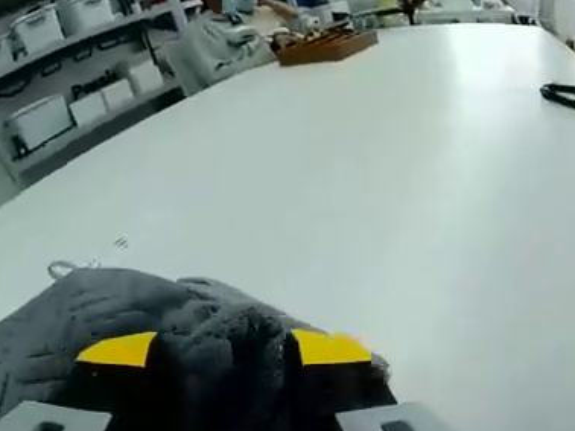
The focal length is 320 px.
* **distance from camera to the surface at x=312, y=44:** 89.6 cm
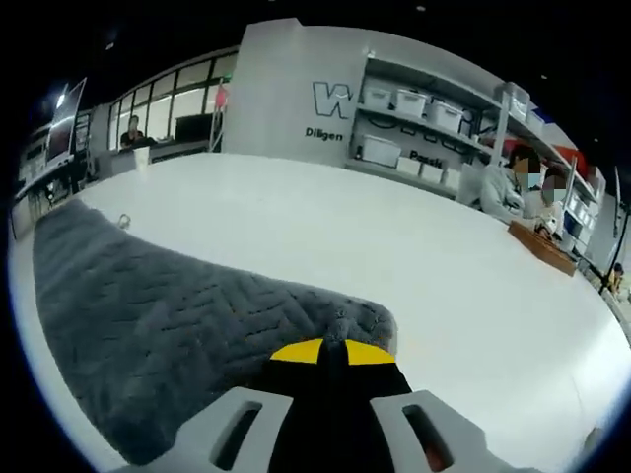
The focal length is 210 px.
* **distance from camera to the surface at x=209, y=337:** 10.5 cm
